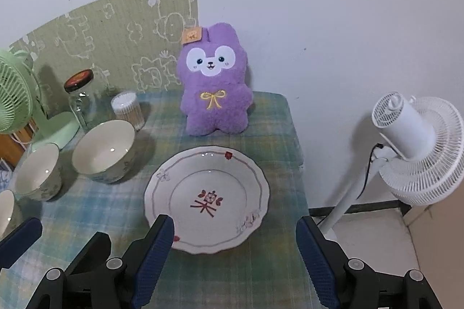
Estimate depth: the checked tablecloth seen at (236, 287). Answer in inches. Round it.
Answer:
10 inches.
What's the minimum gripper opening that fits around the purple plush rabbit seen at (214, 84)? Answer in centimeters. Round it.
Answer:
12 centimeters.
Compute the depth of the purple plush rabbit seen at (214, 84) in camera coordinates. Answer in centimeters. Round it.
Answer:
37 centimeters.
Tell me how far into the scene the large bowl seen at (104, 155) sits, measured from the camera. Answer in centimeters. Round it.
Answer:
36 centimeters.
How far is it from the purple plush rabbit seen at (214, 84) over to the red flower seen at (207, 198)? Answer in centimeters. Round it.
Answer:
20 centimeters.
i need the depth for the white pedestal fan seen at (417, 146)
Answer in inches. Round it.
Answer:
15 inches.
